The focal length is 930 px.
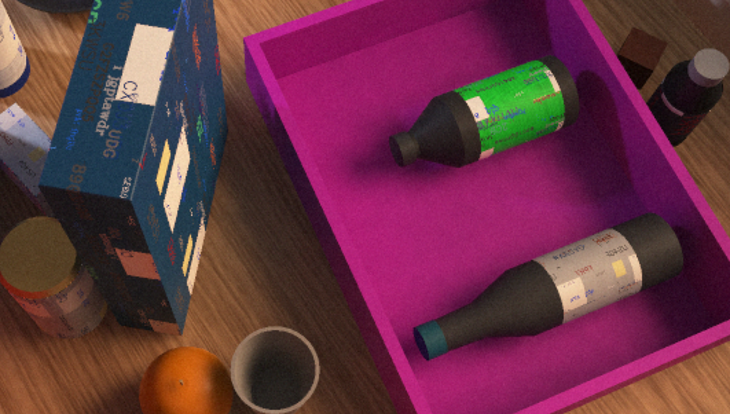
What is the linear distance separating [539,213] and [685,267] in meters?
0.135

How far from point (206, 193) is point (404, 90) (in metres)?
0.225

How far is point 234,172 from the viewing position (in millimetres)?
858

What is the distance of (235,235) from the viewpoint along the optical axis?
2.737 feet

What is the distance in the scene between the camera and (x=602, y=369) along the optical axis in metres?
0.811

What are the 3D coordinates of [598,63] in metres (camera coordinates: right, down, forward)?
(0.210, -0.129, 0.862)

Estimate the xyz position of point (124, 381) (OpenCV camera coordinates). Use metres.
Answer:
(-0.203, 0.147, 0.774)

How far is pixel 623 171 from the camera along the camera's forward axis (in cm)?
88.8

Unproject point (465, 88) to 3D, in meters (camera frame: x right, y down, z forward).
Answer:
(0.089, -0.105, 0.841)

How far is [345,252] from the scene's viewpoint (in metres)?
0.757

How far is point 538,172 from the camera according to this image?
0.880m

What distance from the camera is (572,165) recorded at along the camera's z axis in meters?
0.886

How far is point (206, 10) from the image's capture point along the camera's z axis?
66.7cm

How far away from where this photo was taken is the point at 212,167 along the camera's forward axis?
811 millimetres
